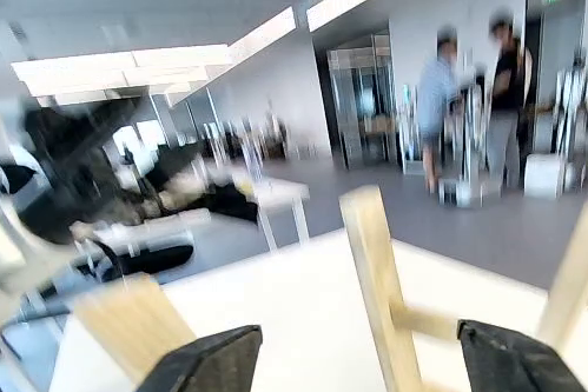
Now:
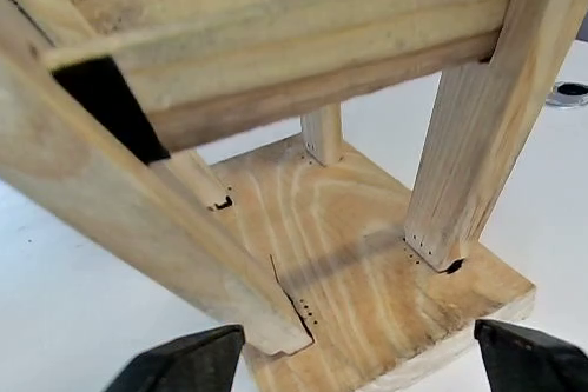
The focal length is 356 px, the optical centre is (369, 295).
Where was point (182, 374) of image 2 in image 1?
on the gripper
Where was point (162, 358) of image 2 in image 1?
on the gripper
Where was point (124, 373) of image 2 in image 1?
on the gripper
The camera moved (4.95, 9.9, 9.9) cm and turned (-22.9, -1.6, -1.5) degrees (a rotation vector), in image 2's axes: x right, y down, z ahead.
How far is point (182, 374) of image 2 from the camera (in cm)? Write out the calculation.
Match in image 1: it moves with the camera, so can't triangulate
Estimated depth ~ 7.2 cm
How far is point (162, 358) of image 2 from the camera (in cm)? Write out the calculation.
Match in image 1: it moves with the camera, so can't triangulate
Estimated depth ~ 7.0 cm
